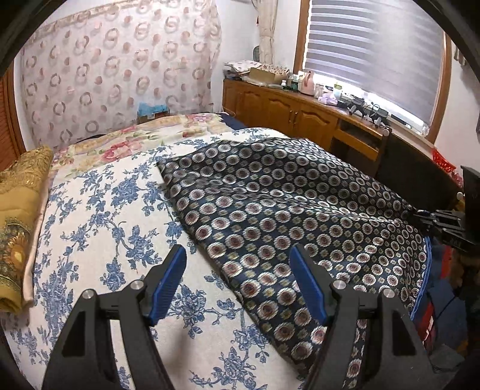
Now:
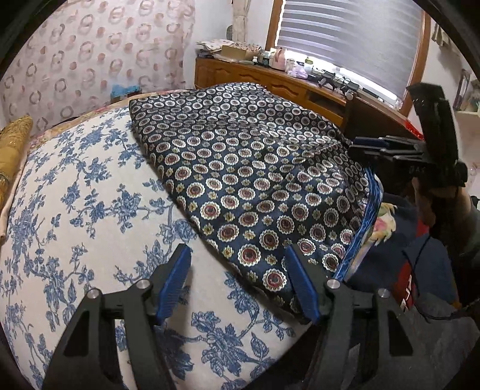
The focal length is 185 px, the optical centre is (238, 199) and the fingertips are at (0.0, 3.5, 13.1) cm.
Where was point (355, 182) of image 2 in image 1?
[414, 262]
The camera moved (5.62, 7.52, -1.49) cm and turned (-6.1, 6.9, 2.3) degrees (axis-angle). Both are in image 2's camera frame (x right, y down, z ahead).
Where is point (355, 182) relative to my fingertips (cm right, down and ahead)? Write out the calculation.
Same point in image 1: (414, 262)
Lens distortion: too large to triangulate
Estimated depth ≈ 21.1 cm
Right of the camera ≈ 15.8 cm
Down from the camera ≈ -2.2 cm
From the fingertips = (right, down, depth) - fingertips = (15.8, -2.2, 21.1) - (0.0, 3.5, 13.1) = (15.8, -5.7, 8.0) cm
Would the fingertips close on that exact spot? no
